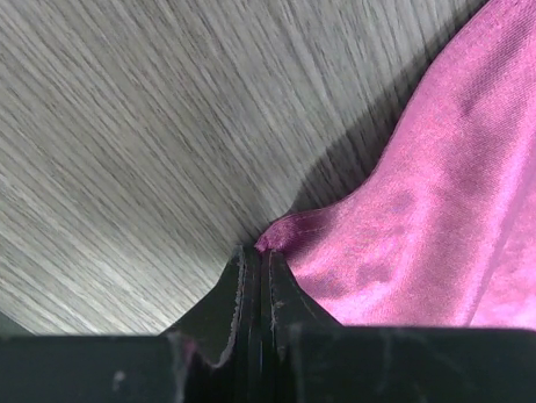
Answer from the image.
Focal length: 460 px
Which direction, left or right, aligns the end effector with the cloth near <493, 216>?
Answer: right
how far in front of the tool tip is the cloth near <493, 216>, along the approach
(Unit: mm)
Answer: 13 mm
